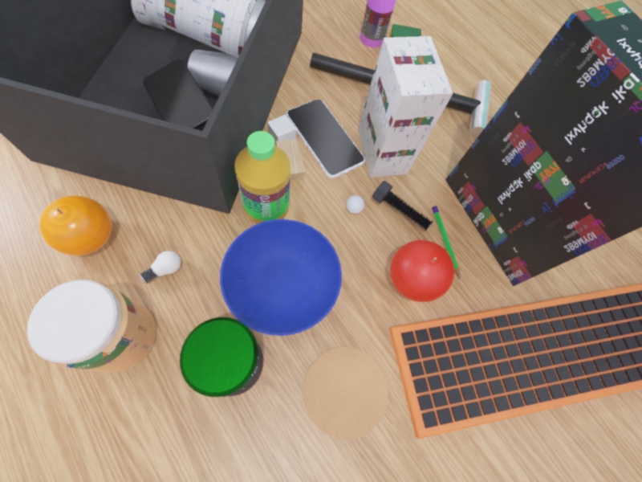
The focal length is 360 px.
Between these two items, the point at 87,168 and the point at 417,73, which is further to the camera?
the point at 87,168

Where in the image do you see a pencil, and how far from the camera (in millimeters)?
[445,238], 530 millimeters

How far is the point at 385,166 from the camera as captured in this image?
1.789ft

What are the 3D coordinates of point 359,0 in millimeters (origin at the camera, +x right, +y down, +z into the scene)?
(79, -490, 733)

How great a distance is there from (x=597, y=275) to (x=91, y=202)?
0.713m

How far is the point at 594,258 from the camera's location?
0.551 m

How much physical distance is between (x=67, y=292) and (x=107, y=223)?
13.3cm

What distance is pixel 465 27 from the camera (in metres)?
0.732

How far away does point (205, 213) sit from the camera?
51.8 cm

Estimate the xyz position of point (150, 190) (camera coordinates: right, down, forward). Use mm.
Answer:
(-244, -72, 514)

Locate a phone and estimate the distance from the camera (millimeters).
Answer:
(178, 95), 515 millimeters

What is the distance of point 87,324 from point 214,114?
240 millimetres

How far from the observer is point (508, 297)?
1.680ft

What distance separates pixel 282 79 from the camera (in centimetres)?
62.8

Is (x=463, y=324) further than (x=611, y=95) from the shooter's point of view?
Yes

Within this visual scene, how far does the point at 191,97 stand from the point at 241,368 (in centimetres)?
38.0

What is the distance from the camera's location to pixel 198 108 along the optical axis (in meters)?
0.497

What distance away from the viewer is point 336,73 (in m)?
0.634

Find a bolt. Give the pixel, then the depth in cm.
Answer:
[400,205], 52.9 cm

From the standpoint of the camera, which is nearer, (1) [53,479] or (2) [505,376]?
(1) [53,479]

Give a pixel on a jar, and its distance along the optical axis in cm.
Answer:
[91, 328], 33.7 cm
